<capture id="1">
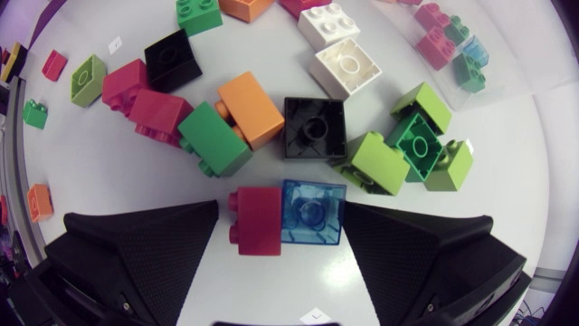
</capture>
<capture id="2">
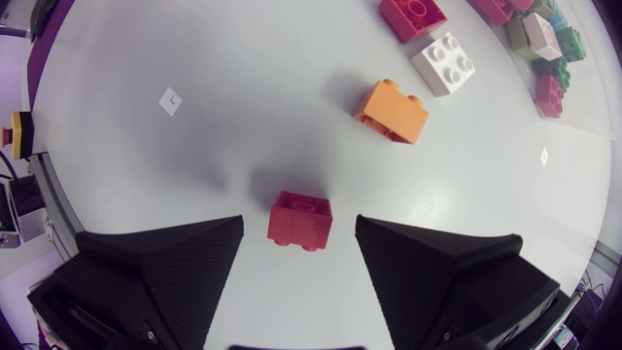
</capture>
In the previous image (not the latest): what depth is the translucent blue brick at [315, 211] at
Approximately 9.5 centimeters
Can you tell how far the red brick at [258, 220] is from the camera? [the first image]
Approximately 8.6 centimeters
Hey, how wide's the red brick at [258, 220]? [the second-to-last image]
Approximately 2.1 centimeters
